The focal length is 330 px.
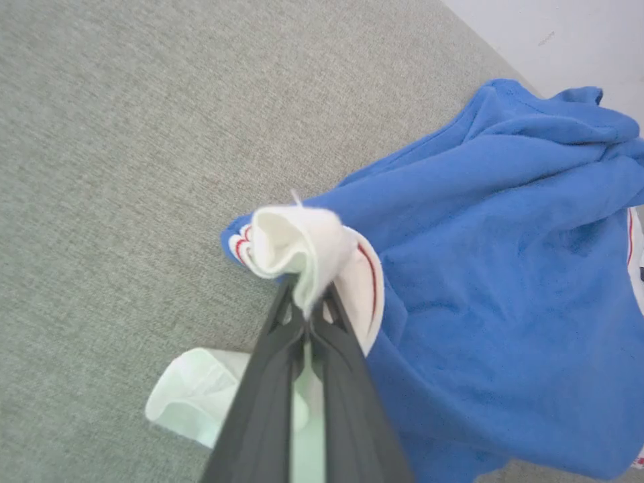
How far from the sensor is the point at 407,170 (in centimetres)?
14.8

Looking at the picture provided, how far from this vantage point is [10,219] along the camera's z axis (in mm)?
110

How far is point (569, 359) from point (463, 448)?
0.066 m

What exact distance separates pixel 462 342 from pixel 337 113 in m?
0.127

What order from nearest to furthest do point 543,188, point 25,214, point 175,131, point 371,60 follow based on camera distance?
1. point 25,214
2. point 175,131
3. point 543,188
4. point 371,60

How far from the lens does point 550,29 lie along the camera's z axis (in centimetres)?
39.3

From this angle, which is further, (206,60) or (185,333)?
(206,60)

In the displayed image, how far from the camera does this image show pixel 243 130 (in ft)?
0.489

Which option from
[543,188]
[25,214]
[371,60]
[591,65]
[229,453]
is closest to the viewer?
[229,453]

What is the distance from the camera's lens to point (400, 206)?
0.143 m

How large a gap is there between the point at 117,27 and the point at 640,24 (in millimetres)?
522

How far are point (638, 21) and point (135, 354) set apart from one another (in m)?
0.564

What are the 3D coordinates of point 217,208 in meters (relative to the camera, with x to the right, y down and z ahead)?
(-0.043, -0.013, 0.137)

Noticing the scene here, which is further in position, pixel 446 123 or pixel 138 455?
pixel 446 123

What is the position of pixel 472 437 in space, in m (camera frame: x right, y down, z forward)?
(0.059, 0.077, 0.131)

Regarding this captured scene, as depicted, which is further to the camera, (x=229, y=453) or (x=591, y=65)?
(x=591, y=65)

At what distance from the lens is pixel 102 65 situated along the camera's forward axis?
0.133 metres

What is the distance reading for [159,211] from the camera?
0.128m

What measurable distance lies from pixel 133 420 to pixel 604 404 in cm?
21.1

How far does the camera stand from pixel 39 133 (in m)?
0.119

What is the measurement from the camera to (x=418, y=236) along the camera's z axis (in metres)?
0.152

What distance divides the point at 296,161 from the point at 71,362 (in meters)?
0.116

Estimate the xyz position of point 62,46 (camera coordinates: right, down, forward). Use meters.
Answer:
(-0.106, -0.080, 0.128)
